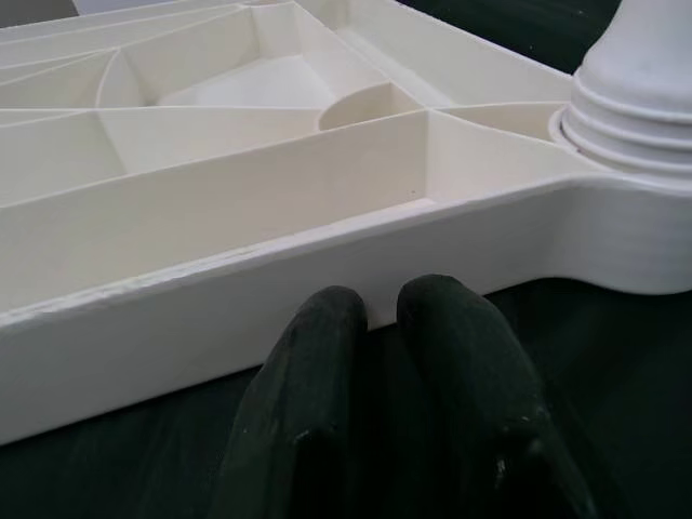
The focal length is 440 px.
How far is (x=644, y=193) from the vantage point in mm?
91

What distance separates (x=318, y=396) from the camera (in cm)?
6.0

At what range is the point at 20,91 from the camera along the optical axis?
0.173m

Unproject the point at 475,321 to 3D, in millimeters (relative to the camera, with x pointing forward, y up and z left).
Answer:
(72, -11, -21)

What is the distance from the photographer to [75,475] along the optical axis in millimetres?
96

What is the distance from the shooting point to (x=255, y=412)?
62 millimetres

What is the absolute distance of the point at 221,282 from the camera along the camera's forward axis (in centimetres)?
8.2

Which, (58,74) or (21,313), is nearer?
(21,313)

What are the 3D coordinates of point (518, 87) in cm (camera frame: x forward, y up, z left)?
(15.8, 6.0, -6.2)

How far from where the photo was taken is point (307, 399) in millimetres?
60

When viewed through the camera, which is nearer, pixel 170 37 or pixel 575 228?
pixel 575 228

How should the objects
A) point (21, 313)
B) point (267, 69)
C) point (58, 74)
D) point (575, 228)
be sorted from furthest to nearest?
point (267, 69), point (58, 74), point (575, 228), point (21, 313)

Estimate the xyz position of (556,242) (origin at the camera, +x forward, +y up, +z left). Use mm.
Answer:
(109, 3, -52)

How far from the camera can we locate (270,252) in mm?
84

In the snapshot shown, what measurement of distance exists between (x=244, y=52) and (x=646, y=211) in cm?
23.6

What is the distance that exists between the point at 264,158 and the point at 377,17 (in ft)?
0.609

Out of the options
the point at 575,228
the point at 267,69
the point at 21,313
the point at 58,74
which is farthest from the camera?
the point at 267,69

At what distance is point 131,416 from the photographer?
0.104 m

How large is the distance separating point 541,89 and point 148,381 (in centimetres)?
14.7

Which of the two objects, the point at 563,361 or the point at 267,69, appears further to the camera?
the point at 267,69

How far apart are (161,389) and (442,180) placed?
0.099 m

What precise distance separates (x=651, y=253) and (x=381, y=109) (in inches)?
3.74

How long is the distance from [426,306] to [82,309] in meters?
0.062
